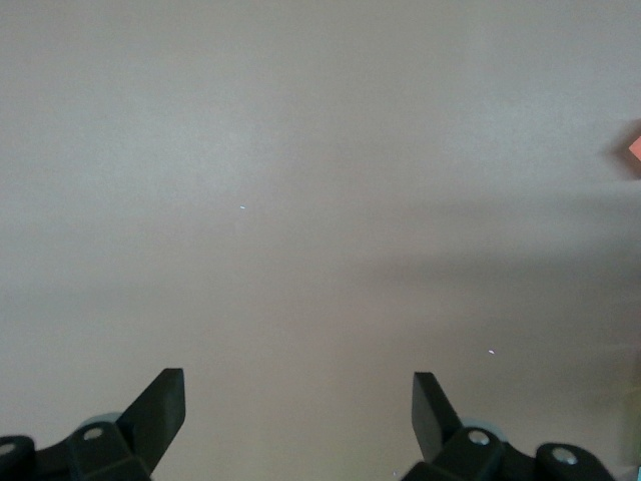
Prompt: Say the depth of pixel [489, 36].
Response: Maybe 521 mm.

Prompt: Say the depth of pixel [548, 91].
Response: Maybe 532 mm.

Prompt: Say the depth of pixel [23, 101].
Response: Maybe 544 mm.

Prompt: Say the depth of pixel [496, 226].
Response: Maybe 566 mm.

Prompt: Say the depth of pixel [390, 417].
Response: Maybe 621 mm.

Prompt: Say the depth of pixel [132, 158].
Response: Maybe 556 mm.

